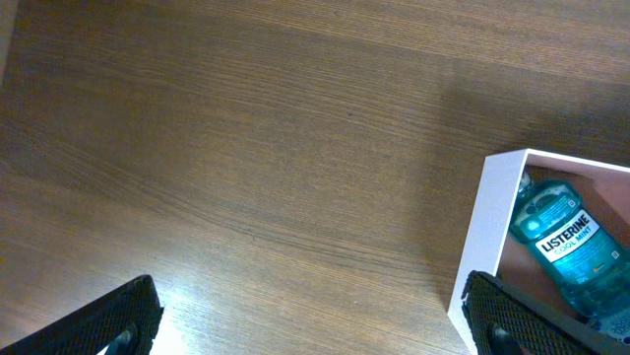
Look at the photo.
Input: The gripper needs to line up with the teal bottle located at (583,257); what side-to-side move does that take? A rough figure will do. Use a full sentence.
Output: The side-to-side move that centers the gripper on the teal bottle located at (583,257) is 27 centimeters to the right.
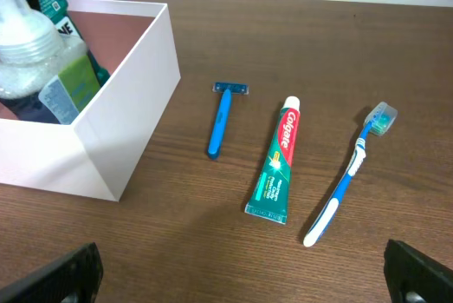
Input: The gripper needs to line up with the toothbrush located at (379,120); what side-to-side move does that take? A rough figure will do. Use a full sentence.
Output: The side-to-side move that centers the gripper on the toothbrush located at (379,120) is 15 centimeters to the right.
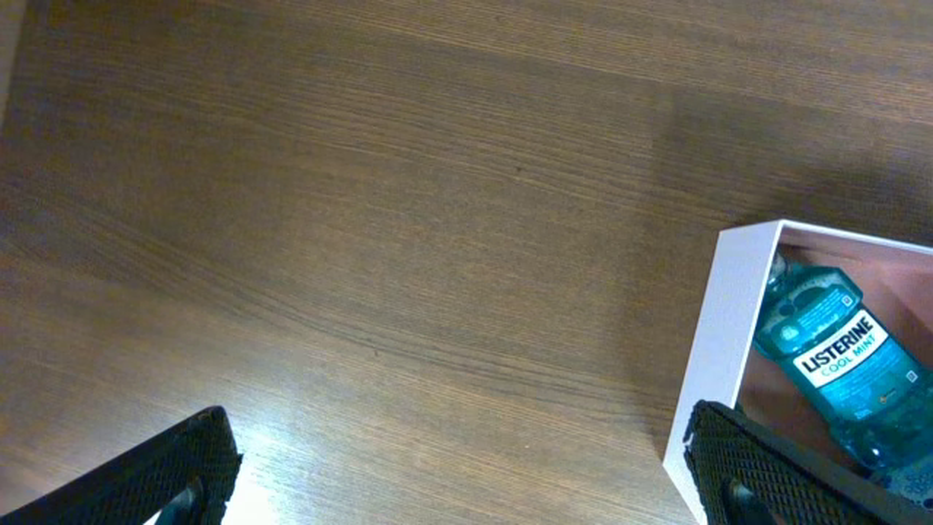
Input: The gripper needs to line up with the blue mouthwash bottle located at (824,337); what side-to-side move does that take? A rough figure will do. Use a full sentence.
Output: The side-to-side move that centers the gripper on the blue mouthwash bottle located at (824,337) is 24 centimeters to the right.
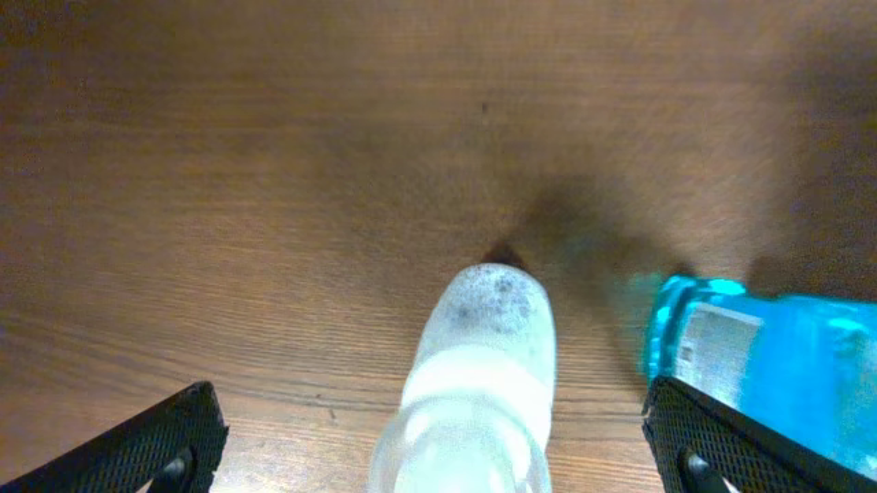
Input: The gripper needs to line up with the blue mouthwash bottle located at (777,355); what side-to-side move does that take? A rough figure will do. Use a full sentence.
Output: The side-to-side move that centers the gripper on the blue mouthwash bottle located at (777,355) is 10 centimeters to the right.
